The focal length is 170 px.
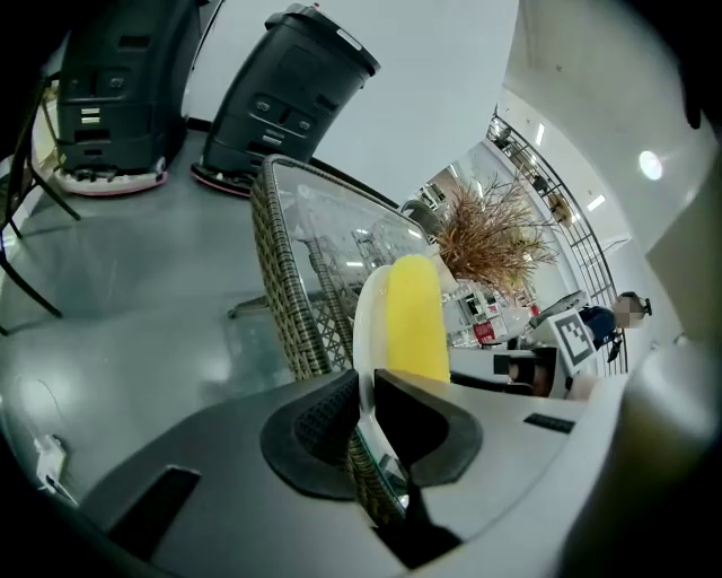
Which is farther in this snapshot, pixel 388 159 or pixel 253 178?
pixel 388 159

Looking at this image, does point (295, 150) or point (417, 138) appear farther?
point (417, 138)

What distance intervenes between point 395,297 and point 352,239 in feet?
0.592

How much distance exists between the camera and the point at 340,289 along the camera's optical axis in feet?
0.680

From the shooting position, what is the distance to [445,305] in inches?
19.02

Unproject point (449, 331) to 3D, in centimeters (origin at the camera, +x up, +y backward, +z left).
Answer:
(-11.3, -42.1, -23.1)

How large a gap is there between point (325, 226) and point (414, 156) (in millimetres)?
2685

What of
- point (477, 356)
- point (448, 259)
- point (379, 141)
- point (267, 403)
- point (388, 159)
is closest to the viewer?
point (267, 403)

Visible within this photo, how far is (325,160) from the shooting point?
1.645 metres

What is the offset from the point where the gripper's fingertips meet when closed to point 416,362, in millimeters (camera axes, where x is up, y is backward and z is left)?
(0, -4, -31)

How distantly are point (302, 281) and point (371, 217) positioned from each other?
274mm

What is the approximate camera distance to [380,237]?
1.192 ft

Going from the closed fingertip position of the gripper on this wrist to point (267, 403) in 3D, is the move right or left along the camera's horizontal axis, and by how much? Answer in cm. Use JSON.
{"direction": "left", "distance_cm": 4.7}

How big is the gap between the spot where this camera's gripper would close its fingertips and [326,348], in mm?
61

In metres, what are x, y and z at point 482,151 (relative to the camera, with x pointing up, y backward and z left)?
(3.707, -3.282, -3.211)

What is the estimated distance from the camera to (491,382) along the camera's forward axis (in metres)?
0.131

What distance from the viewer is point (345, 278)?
0.739ft

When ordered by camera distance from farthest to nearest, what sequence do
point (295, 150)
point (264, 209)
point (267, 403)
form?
point (295, 150) > point (264, 209) > point (267, 403)

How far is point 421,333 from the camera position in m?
0.120

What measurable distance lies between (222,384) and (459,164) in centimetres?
603.7

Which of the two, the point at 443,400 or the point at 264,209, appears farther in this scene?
the point at 264,209

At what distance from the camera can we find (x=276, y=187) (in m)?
0.191

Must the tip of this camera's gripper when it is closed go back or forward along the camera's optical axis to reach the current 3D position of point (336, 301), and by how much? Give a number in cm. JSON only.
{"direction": "forward", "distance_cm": 8.4}

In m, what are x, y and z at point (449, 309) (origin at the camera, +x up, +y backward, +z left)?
(-0.063, -0.485, -0.264)

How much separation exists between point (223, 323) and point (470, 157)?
5.957 metres

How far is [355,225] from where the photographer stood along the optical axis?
0.307 meters

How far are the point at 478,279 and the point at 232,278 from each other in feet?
2.926
